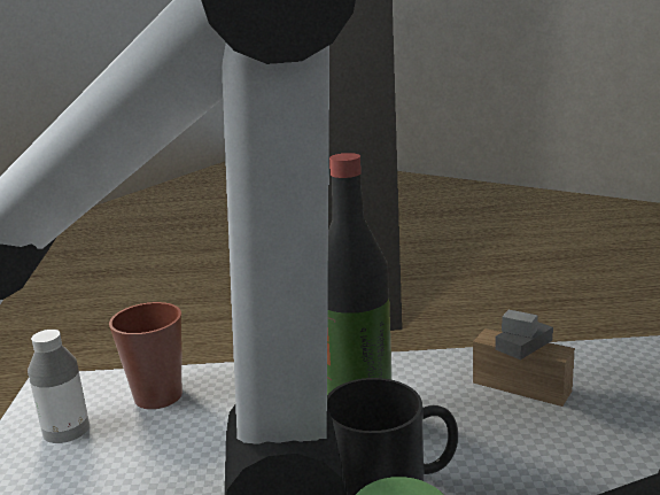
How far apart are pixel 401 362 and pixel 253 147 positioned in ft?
1.80

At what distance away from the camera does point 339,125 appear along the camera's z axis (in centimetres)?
221.9

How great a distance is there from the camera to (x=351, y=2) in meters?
0.41

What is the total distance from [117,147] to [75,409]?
41.1 cm

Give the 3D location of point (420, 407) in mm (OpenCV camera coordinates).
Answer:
(80, 141, 655)

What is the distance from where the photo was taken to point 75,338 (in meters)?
2.55

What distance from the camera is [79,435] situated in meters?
0.82

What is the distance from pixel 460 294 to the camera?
2.71m

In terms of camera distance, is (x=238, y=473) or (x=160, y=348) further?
(x=160, y=348)

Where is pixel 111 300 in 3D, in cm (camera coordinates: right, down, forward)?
(-85.4, 20.7, 284.1)

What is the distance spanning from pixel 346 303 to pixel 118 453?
302 millimetres

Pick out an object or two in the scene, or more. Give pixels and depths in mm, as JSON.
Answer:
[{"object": "cup", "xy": [150, 352], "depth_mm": 830}, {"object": "bottle", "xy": [355, 285], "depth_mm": 728}, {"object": "mug", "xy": [385, 446], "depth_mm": 628}, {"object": "block", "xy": [523, 343], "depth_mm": 819}]

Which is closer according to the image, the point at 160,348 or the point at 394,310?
the point at 160,348

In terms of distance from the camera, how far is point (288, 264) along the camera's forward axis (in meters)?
0.47

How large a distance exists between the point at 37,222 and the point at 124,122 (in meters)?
0.15

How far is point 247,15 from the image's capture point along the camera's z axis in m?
0.40

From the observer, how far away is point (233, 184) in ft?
1.53
